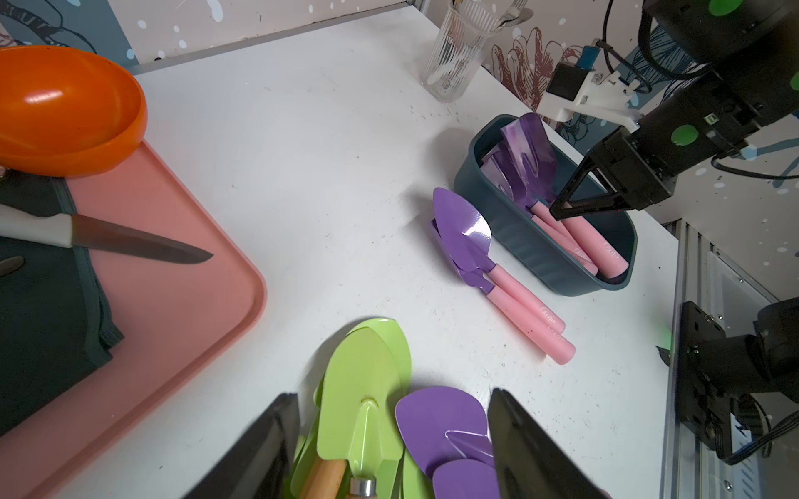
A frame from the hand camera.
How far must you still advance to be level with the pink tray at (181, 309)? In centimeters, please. 11.7 cm
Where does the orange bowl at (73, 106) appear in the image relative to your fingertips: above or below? above
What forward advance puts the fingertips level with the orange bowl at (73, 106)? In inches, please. 8.0 in
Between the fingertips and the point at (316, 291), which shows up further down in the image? the fingertips
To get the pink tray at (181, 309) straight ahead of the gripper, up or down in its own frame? down
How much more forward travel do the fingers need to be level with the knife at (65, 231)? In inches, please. 5.2 in
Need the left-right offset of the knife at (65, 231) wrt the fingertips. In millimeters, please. 252 mm left
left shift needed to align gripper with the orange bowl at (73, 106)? yes
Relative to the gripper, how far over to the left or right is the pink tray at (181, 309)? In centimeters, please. 17.2 cm left
